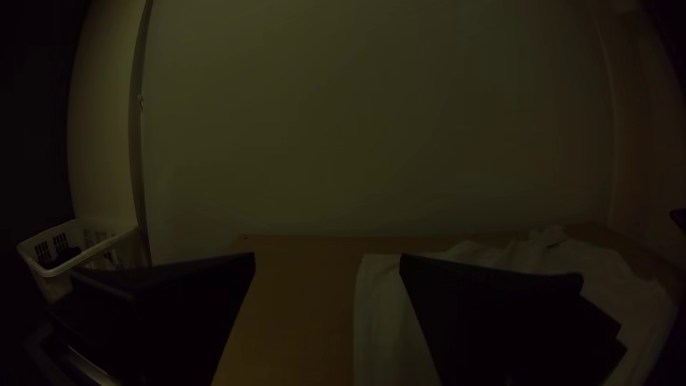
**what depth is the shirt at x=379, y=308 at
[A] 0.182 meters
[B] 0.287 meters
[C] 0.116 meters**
B

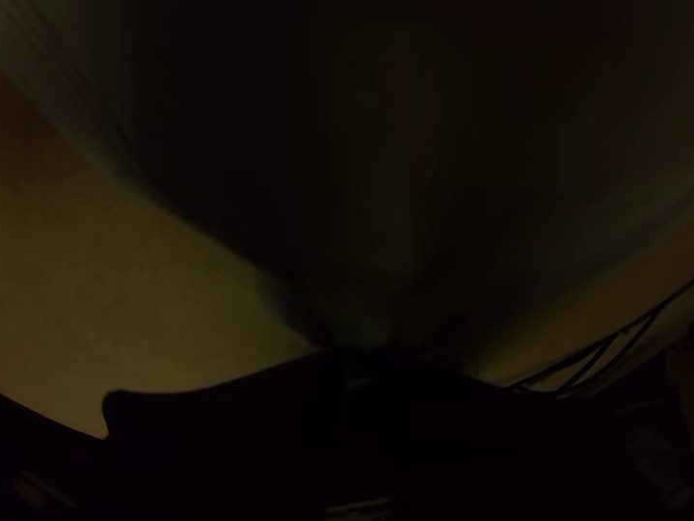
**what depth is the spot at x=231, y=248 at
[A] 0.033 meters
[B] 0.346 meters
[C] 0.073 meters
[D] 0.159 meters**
C

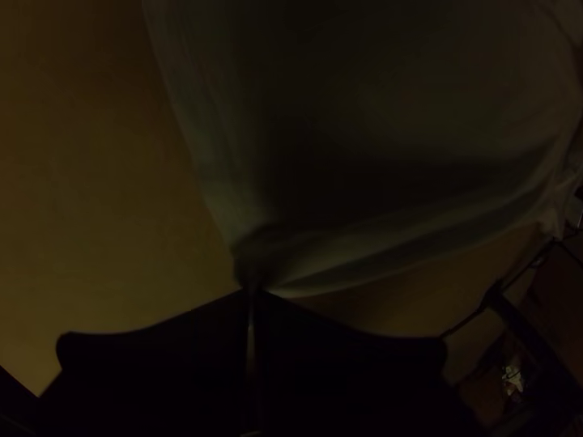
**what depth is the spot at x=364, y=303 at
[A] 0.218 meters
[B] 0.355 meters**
A

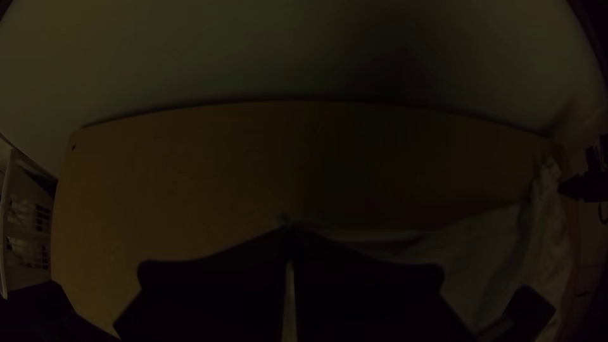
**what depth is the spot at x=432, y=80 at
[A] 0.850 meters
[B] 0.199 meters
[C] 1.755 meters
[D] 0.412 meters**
B

